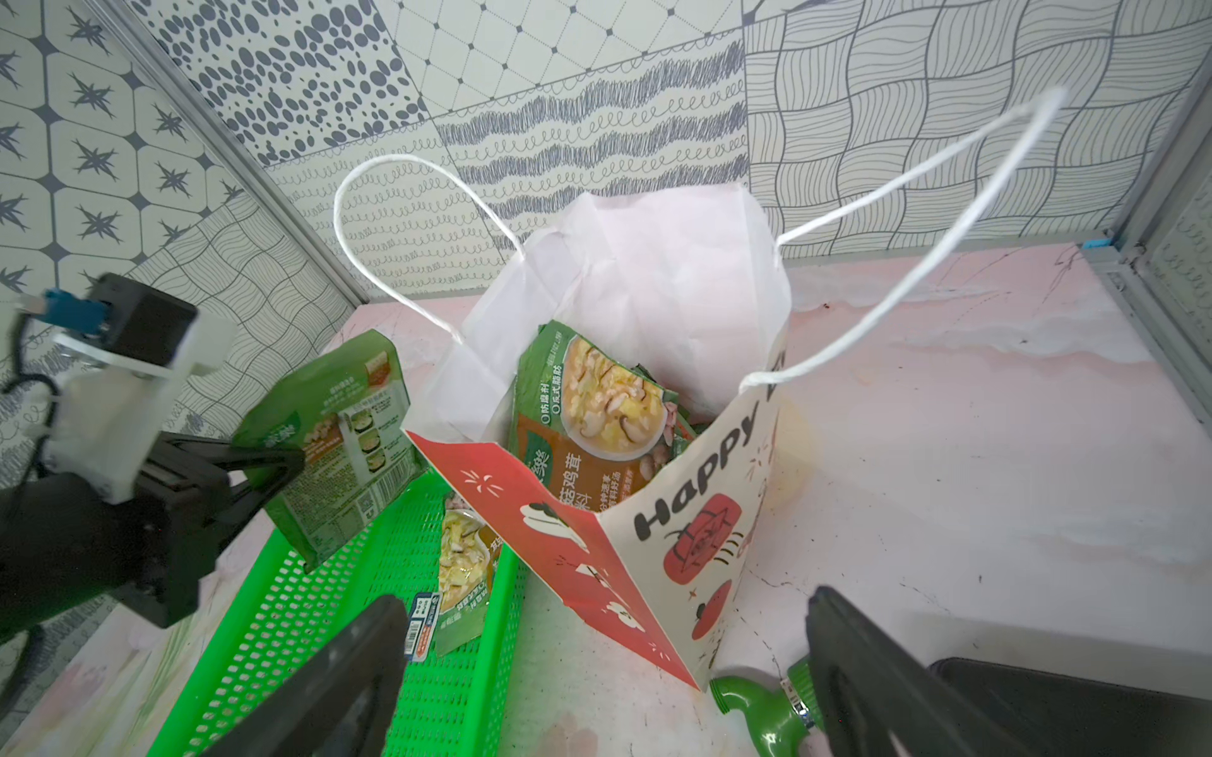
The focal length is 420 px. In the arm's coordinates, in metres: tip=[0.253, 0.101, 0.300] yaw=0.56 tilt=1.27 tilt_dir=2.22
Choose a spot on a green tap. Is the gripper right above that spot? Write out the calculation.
Green tap: at (780, 713)
Going straight down, the gripper lands: below the image
Gap right in the image ≈ 0.046 m
Gap up in the image ≈ 0.020 m
Image right, in the arm's axes = (cos(yaw), sin(yaw)) = (cos(0.56), sin(0.56)) = (0.847, 0.531)
Image up, in the arm's axes = (-sin(yaw), cos(yaw)) = (-0.531, 0.847)
Move = gap right * image right + gap up * image up = 0.046 * (0.847, 0.531) + 0.020 * (-0.531, 0.847) = (0.028, 0.041) m
New position = tip + move = (0.253, 0.101) + (0.028, 0.041) = (0.281, 0.142) m
Distance to move = sqrt(0.028^2 + 0.041^2) = 0.050 m
Lined up (within 0.02 m)? 0.050 >= 0.02, so no
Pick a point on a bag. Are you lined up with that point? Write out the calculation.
Bag: at (658, 269)
Going straight down, the gripper lands: below the image
Gap right in the image ≈ 0.021 m
Gap up in the image ≈ 0.236 m
Image right, in the arm's axes = (cos(yaw), sin(yaw)) = (cos(0.56), sin(0.56)) = (0.847, 0.531)
Image up, in the arm's axes = (-sin(yaw), cos(yaw)) = (-0.531, 0.847)
Move = gap right * image right + gap up * image up = 0.021 * (0.847, 0.531) + 0.236 * (-0.531, 0.847) = (-0.108, 0.211) m
New position = tip + move = (0.253, 0.101) + (-0.108, 0.211) = (0.145, 0.312) m
Distance to move = sqrt((-0.108)^2 + 0.211^2) = 0.237 m
Lined up (within 0.02 m)? 0.237 >= 0.02, so no
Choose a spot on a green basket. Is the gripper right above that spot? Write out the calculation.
Green basket: at (288, 610)
Going straight down, the gripper lands: below the image
Gap right in the image ≈ -0.368 m
Gap up in the image ≈ 0.100 m
Image right, in the arm's axes = (cos(yaw), sin(yaw)) = (cos(0.56), sin(0.56)) = (0.847, 0.531)
Image up, in the arm's axes = (-sin(yaw), cos(yaw)) = (-0.531, 0.847)
Move = gap right * image right + gap up * image up = -0.368 * (0.847, 0.531) + 0.100 * (-0.531, 0.847) = (-0.365, -0.111) m
New position = tip + move = (0.253, 0.101) + (-0.365, -0.111) = (-0.112, -0.010) m
Distance to move = sqrt((-0.365)^2 + (-0.111)^2) = 0.382 m
Lined up (within 0.02 m)? 0.382 >= 0.02, so no
